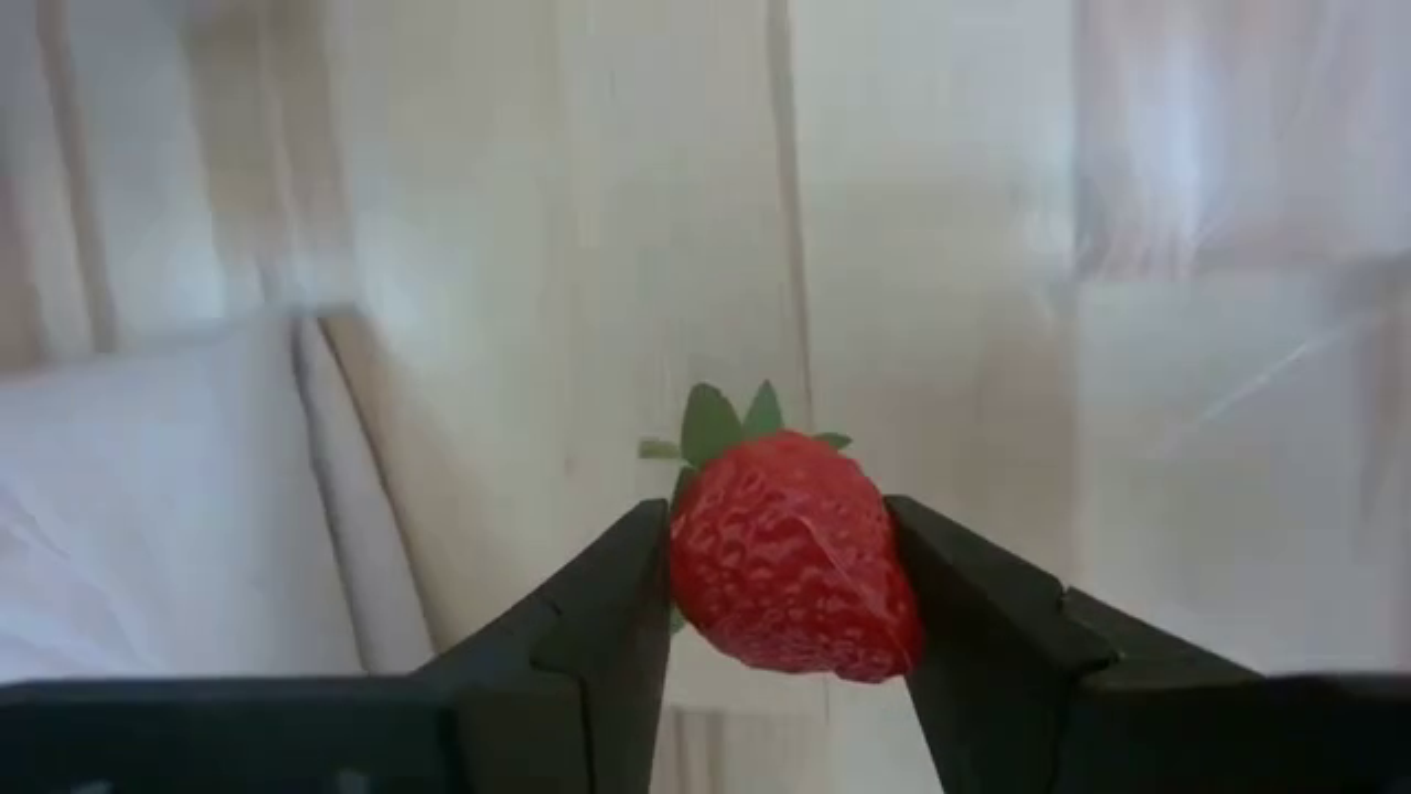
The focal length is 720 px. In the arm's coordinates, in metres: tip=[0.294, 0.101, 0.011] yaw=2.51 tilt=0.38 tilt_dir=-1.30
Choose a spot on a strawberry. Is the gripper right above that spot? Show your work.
Strawberry: pixel (788, 554)
Going straight down, the gripper lands at: (778, 524)
Gap right in the image ≈ 0.006 m
Gap up in the image ≈ 0.004 m
Image right, in the arm's axes = (cos(yaw), sin(yaw)) = (cos(2.51), sin(2.51)) = (-0.807, 0.590)
Image up, in the arm's axes = (-sin(yaw), cos(yaw)) = (-0.590, -0.807)
Move = gap right × image right + gap up × image up = 0.006 × (-0.807, 0.590) + 0.004 × (-0.590, -0.807) = (-0.007, 0.000) m
New position = tip + move = (0.294, 0.101) + (-0.007, 0.000) = (0.287, 0.101) m
Length of the move = √((-0.007)² + 0.000²) = 0.007 m
Lined up (within 0.02 m)? 0.007 < 0.02, so yes
